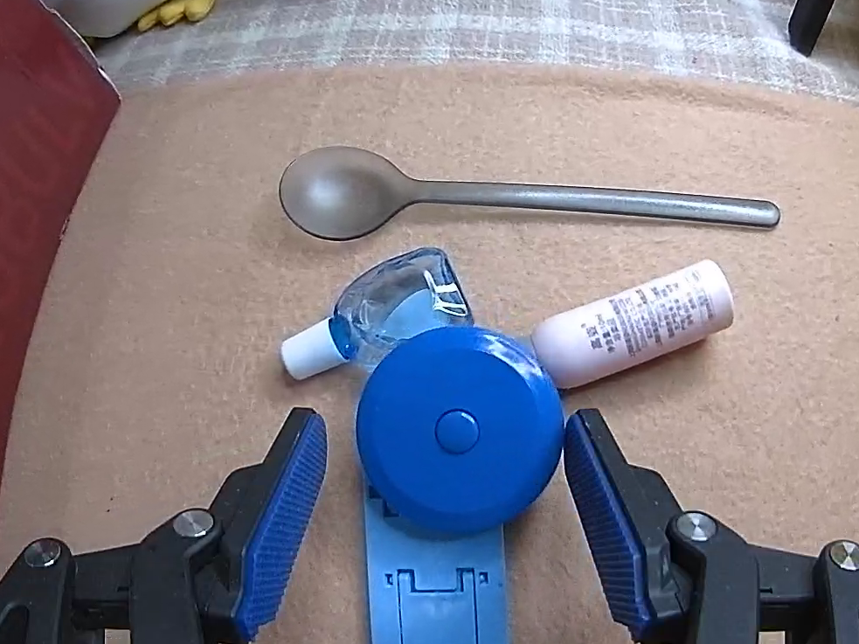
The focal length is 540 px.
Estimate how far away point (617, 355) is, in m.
0.130
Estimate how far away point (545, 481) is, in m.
0.118
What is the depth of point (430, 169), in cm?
18.2
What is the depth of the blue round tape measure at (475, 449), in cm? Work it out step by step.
Real span ≈ 4.8 cm
Endpoints: (395, 349), (523, 509)
Span in pixels = √((523 - 395)² + (509 - 349)²) = 205 px
Distance from the camera = focal length · real span / span in pixels = 540 · 4.8 / 205 = 12.6 cm
